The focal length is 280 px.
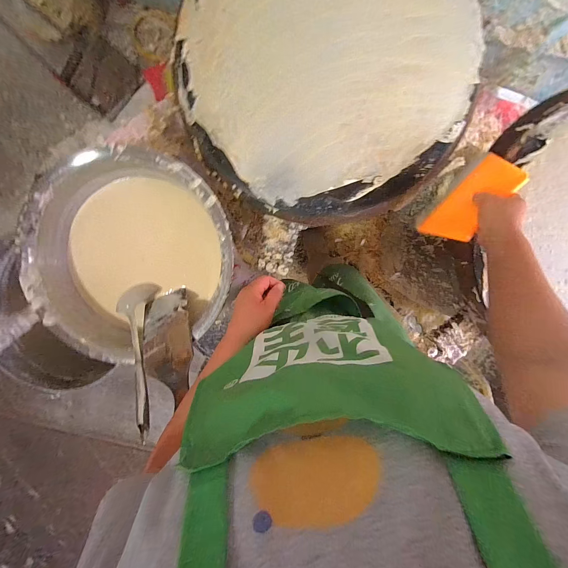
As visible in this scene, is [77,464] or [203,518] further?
[77,464]

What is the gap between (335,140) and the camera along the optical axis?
1.873 feet

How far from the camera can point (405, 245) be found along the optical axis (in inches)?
39.72

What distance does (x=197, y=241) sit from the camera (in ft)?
2.845

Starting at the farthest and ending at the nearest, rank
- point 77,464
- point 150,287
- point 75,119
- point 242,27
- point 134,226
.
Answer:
point 77,464 → point 75,119 → point 134,226 → point 150,287 → point 242,27

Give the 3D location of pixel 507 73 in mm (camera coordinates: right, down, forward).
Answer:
(877, -825, 1089)

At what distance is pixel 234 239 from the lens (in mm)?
803

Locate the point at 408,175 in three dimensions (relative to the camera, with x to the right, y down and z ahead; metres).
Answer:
(0.267, -0.234, 0.598)

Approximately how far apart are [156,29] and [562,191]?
168.9 centimetres

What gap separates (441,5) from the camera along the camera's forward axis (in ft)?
1.742

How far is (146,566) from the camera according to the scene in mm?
174

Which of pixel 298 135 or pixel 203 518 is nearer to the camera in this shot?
pixel 203 518

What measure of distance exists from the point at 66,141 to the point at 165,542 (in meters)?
1.739

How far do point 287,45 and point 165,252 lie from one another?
0.589 metres

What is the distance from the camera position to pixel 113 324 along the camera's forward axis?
0.685 m

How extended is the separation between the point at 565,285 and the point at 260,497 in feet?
2.529

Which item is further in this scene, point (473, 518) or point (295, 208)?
point (295, 208)

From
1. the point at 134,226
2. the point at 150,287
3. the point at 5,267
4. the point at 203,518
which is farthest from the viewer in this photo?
the point at 5,267

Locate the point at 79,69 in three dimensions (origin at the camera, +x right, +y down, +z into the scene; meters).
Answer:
(-0.932, -0.979, 1.264)

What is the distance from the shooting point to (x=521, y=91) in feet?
4.021

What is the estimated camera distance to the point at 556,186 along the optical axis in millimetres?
583

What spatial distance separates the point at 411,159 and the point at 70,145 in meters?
1.564

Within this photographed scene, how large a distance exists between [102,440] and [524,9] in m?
2.518
